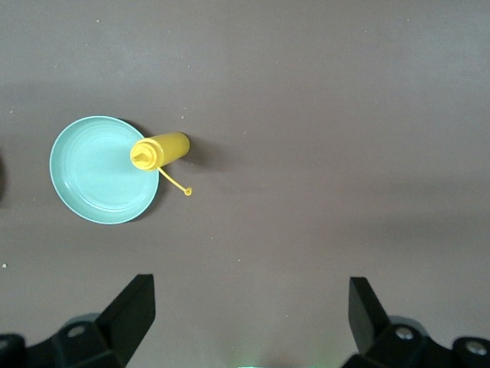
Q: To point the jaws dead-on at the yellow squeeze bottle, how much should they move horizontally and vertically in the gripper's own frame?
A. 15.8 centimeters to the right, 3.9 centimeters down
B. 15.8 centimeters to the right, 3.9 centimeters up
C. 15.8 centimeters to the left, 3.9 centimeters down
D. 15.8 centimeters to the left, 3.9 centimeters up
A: D
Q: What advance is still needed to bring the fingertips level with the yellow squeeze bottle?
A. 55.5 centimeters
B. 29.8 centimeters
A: B
